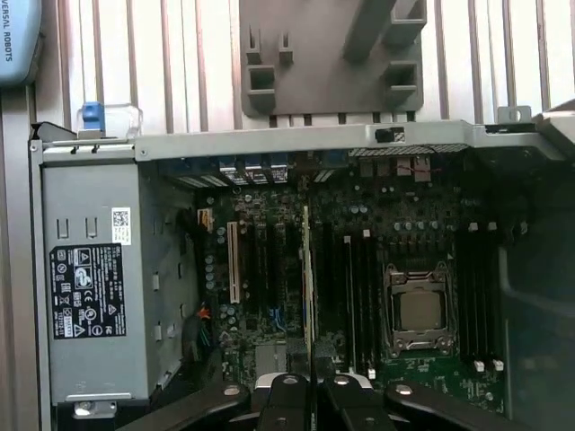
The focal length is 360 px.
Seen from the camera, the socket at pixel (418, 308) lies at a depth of 0.382m.
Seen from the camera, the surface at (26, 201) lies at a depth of 0.405m.
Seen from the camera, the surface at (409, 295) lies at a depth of 0.383m.
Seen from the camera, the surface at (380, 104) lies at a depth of 0.406m.
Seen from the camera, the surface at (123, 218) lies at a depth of 0.244m.
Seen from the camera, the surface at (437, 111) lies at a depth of 0.409m.
